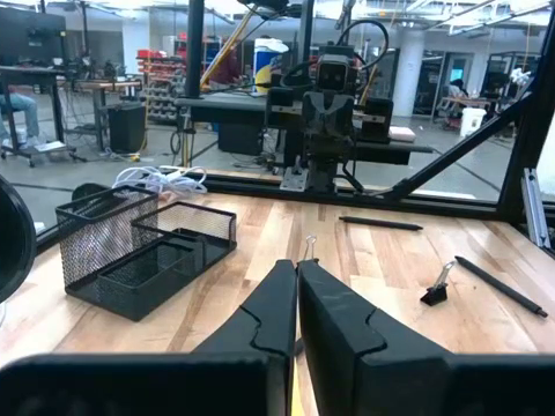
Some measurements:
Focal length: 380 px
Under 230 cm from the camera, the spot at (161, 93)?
No.
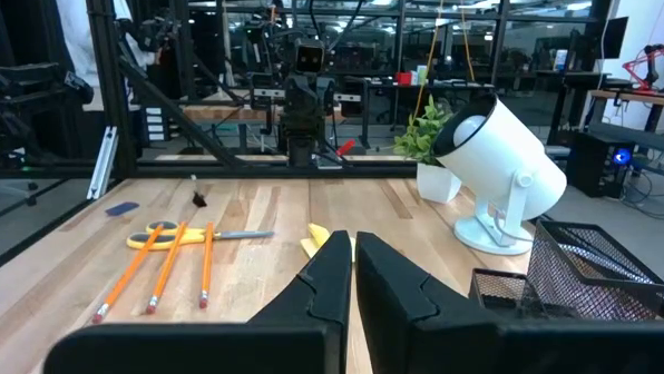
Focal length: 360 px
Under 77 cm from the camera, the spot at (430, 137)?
Yes.
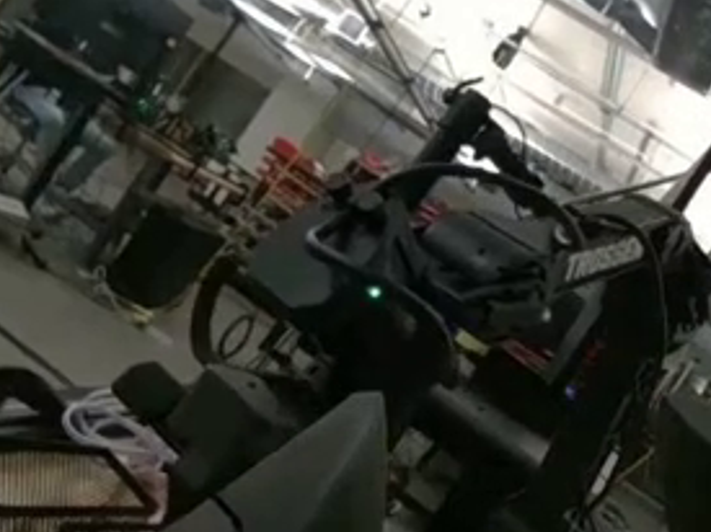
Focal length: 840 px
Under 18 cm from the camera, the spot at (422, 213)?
No.
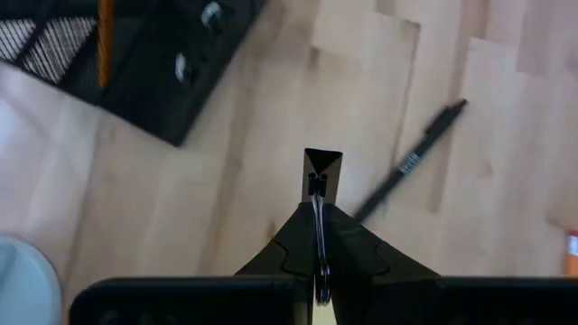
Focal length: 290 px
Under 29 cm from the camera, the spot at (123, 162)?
Yes.
